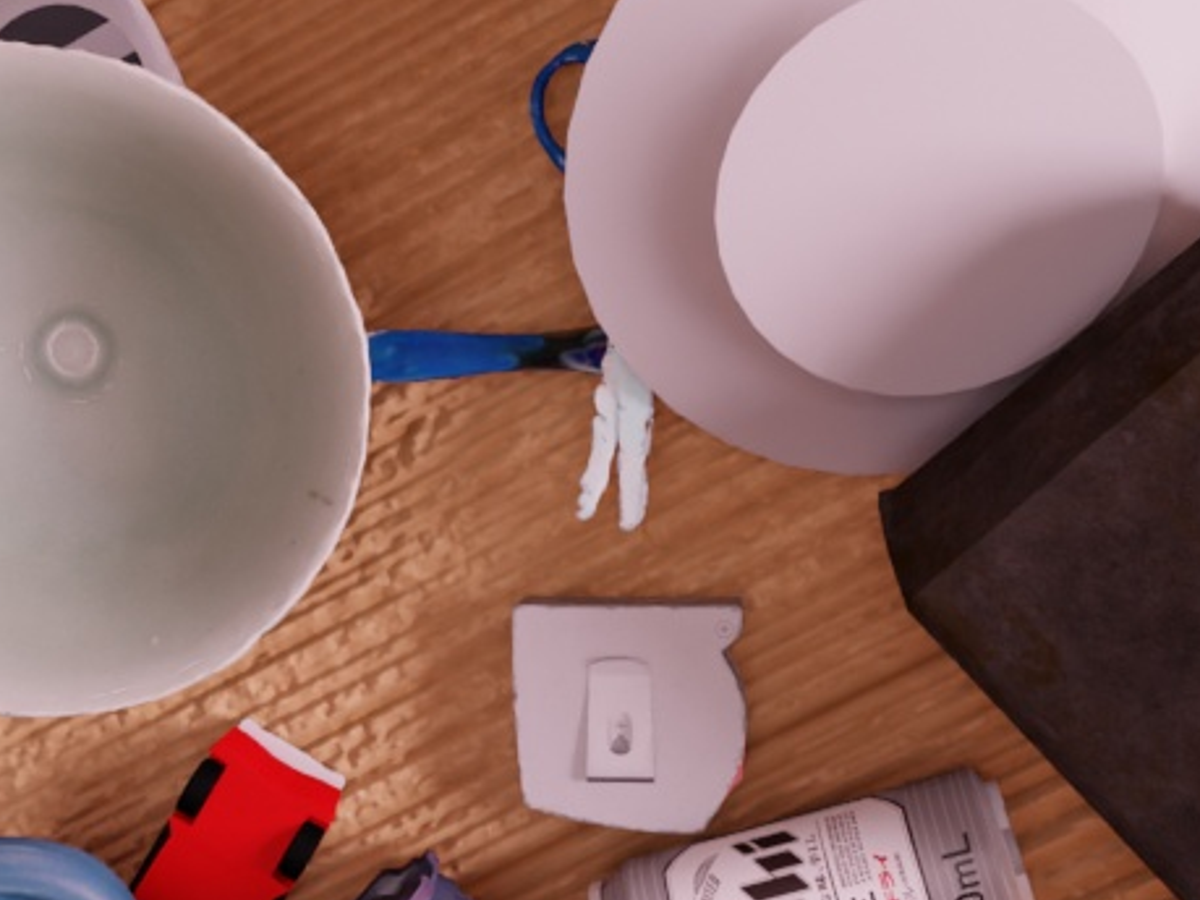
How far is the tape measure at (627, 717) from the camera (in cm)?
62.7
